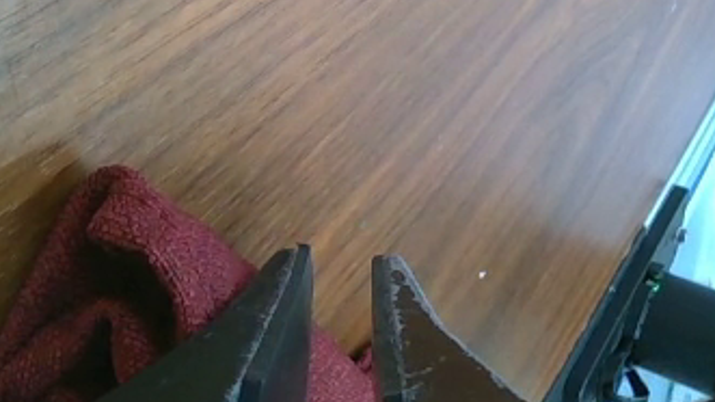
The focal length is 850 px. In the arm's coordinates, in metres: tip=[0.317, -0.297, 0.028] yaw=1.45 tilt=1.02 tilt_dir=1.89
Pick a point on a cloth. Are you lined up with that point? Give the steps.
Cloth: at (135, 275)
Spot straight below the gripper: (250, 231)
Error right in the picture ≈ -0.032 m
Error up in the picture ≈ 0.012 m (measured parallel to the ground, though from here the point appears below the landing spot)
Picture right, in the arm's axes = (cos(yaw), sin(yaw)) = (cos(1.45), sin(1.45)) = (0.121, 0.993)
Picture up, in the arm's axes = (-sin(yaw), cos(yaw)) = (-0.993, 0.121)
Move = error right * picture right + error up * picture up = -0.032 * (0.121, 0.993) + 0.012 * (-0.993, 0.121) = (-0.016, -0.030) m
New position = tip + move = (0.317, -0.297) + (-0.016, -0.030) = (0.301, -0.327) m
Distance to move = sqrt((-0.016)^2 + (-0.030)^2) = 0.034 m
Lined up (within 0.02 m)? 0.034 >= 0.02, so no
